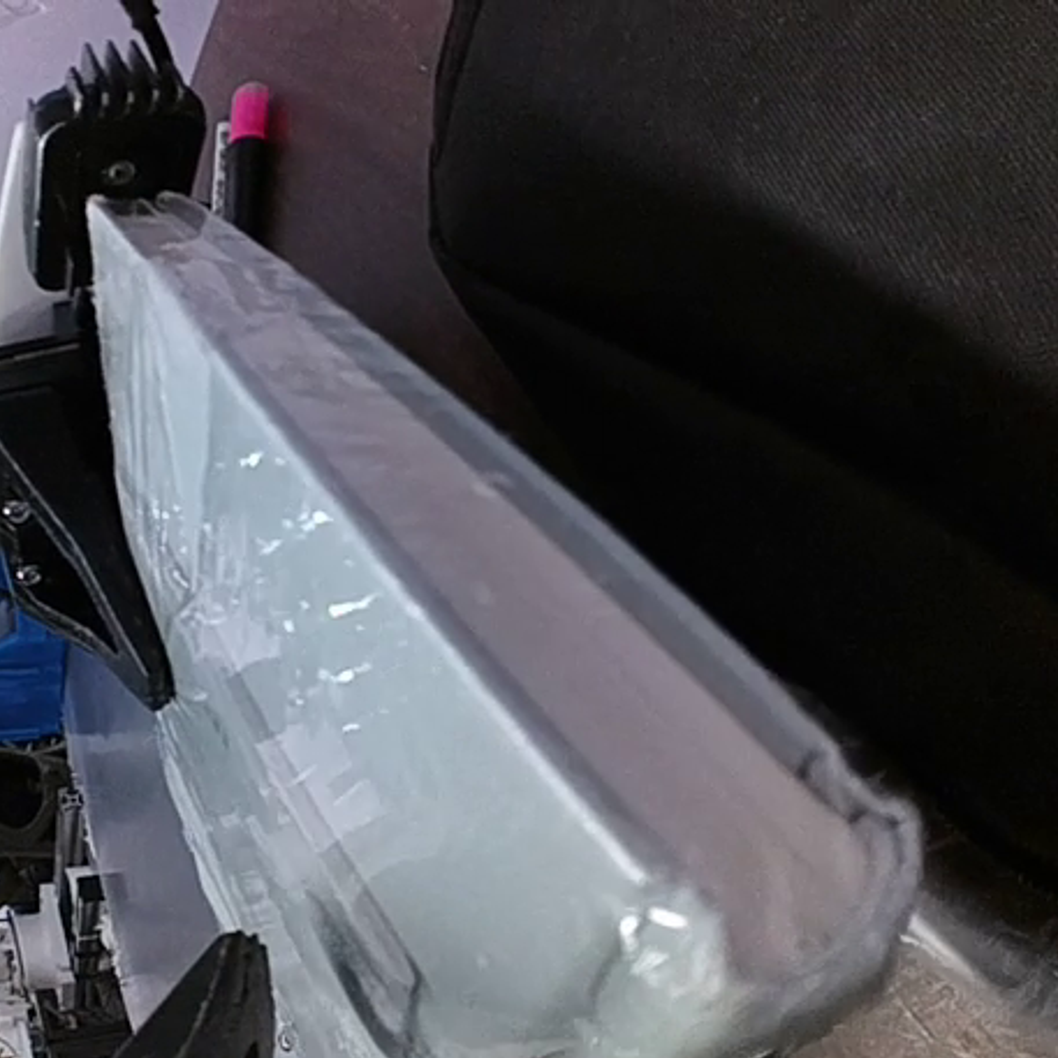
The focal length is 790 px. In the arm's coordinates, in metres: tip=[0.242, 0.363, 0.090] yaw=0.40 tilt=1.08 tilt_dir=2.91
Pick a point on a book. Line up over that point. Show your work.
Book: pixel (443, 695)
Going straight down, the gripper lands at: (440, 971)
Error right in the picture: about 0.029 m
Error up in the picture: about 0.039 m
Picture right, in the arm's axes = (cos(yaw), sin(yaw)) = (cos(0.40), sin(0.40)) = (0.921, 0.389)
Picture up, in the arm's axes = (-sin(yaw), cos(yaw)) = (-0.389, 0.921)
Move = error right * picture right + error up * picture up = 0.029 * (0.921, 0.389) + 0.039 * (-0.389, 0.921) = (0.012, 0.047) m
New position = tip + move = (0.242, 0.363) + (0.012, 0.047) = (0.254, 0.410) m
Distance to move = sqrt(0.012^2 + 0.047^2) = 0.049 m
Already lined up (within 0.02 m)? 0.049 >= 0.02, so no
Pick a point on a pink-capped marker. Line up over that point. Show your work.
Pink-capped marker: pixel (239, 128)
Going straight down, the gripper lands at: (440, 971)
Error right in the picture: about -0.232 m
Error up in the picture: about 0.299 m
Picture right, in the arm's axes = (cos(yaw), sin(yaw)) = (cos(0.40), sin(0.40)) = (0.921, 0.389)
Picture up, in the arm's axes = (-sin(yaw), cos(yaw)) = (-0.389, 0.921)
Move = error right * picture right + error up * picture up = -0.232 * (0.921, 0.389) + 0.299 * (-0.389, 0.921) = (-0.330, 0.185) m
New position = tip + move = (0.242, 0.363) + (-0.330, 0.185) = (-0.088, 0.548) m
Distance to move = sqrt((-0.330)^2 + 0.185^2) = 0.378 m
Already lined up (within 0.02 m)? 0.378 >= 0.02, so no
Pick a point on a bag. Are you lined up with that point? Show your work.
Bag: pixel (832, 348)
Going straight down, the gripper lands at: (440, 971)
Error right in the picture: about 0.045 m
Error up in the picture: about 0.073 m
Picture right, in the arm's axes = (cos(yaw), sin(yaw)) = (cos(0.40), sin(0.40)) = (0.921, 0.389)
Picture up, in the arm's axes = (-sin(yaw), cos(yaw)) = (-0.389, 0.921)
Move = error right * picture right + error up * picture up = 0.045 * (0.921, 0.389) + 0.073 * (-0.389, 0.921) = (0.013, 0.085) m
New position = tip + move = (0.242, 0.363) + (0.013, 0.085) = (0.255, 0.448) m
Distance to move = sqrt(0.013^2 + 0.085^2) = 0.086 m
Lined up (within 0.02 m)? 0.086 >= 0.02, so no
